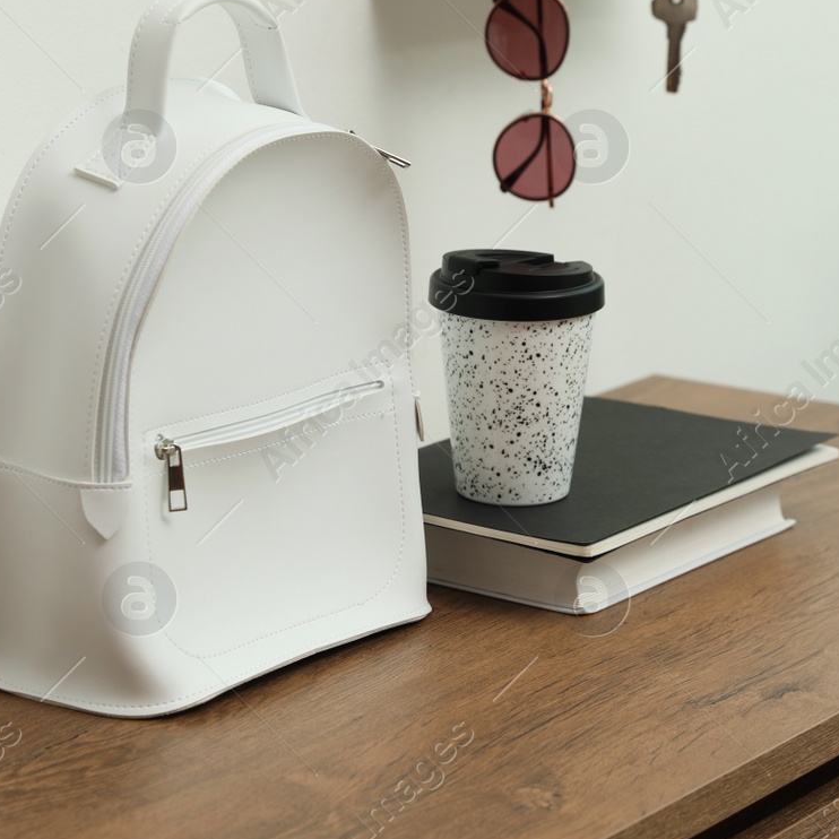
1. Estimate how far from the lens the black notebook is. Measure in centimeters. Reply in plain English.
From where the picture was taken, the black notebook is about 122.1 cm away.
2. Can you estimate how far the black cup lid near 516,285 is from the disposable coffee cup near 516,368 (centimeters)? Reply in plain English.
Measured point to point, the disposable coffee cup near 516,368 and the black cup lid near 516,285 are 3.9 cm apart.
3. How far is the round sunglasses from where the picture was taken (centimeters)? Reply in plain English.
The photo places the round sunglasses at a depth of 127.9 cm.
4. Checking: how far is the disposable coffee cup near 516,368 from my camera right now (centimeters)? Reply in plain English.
The depth at the disposable coffee cup near 516,368 is 117.3 cm.
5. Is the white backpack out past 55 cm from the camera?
Yep
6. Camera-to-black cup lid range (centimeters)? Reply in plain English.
From the lens, the black cup lid is about 117.0 cm away.
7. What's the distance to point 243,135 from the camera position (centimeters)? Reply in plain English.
The distance between the lens and point 243,135 is 104.0 cm.
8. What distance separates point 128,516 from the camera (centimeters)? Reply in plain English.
In this image, the depth of point 128,516 is roughly 101.9 cm.
